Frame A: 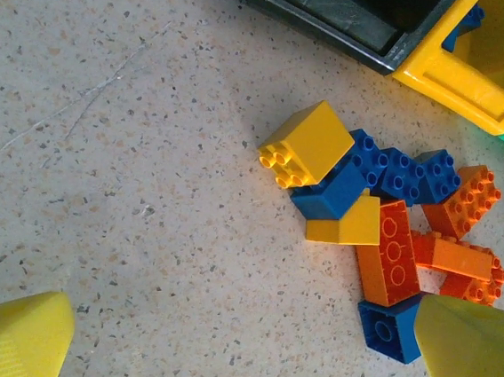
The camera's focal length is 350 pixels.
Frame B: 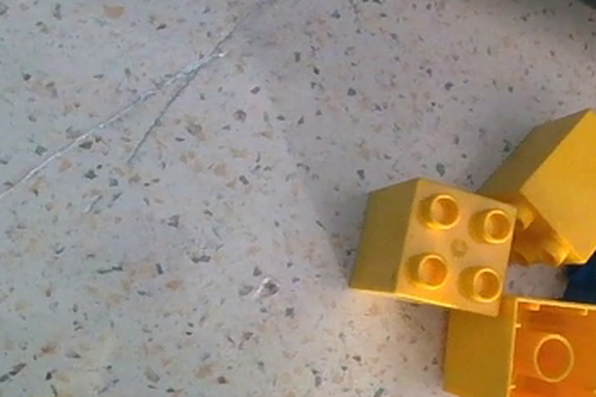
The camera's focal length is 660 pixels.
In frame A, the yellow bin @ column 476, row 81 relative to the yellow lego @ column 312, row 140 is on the right.
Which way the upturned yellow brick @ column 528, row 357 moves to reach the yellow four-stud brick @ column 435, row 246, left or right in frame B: left.
